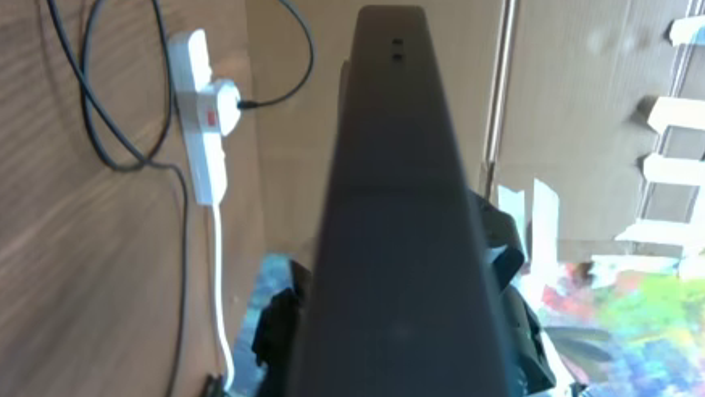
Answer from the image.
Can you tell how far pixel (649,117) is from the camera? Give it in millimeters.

approximately 936 millimeters

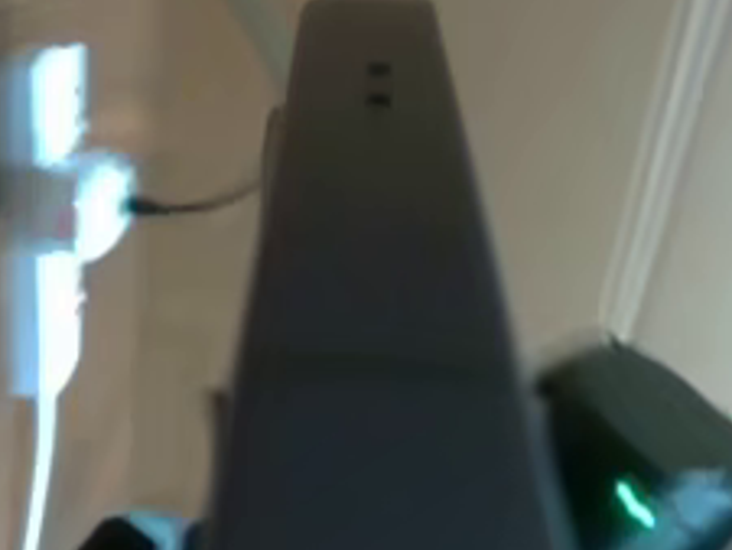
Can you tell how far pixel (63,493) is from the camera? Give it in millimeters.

approximately 769 millimeters

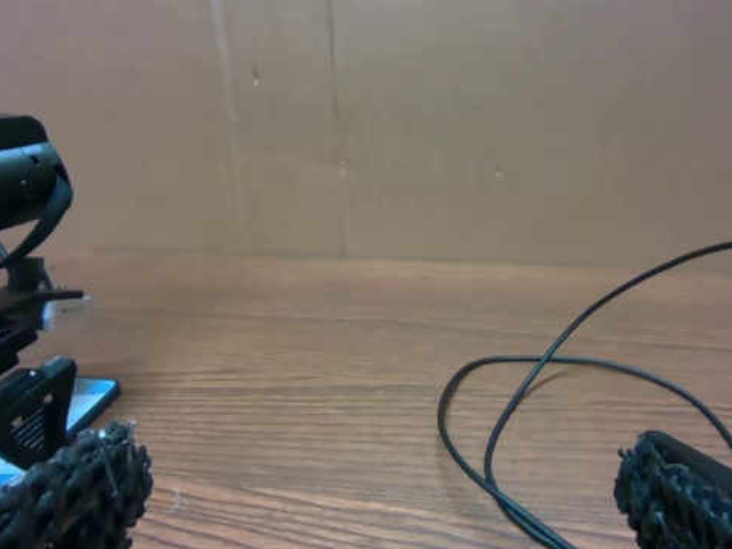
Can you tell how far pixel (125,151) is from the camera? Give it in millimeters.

approximately 665 millimeters

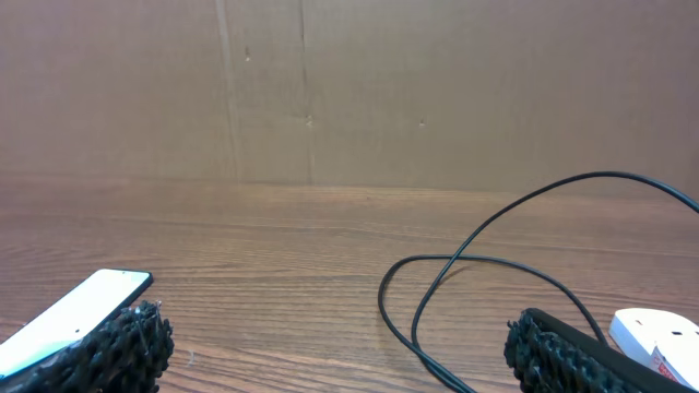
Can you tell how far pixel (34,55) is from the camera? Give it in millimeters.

approximately 643 millimeters

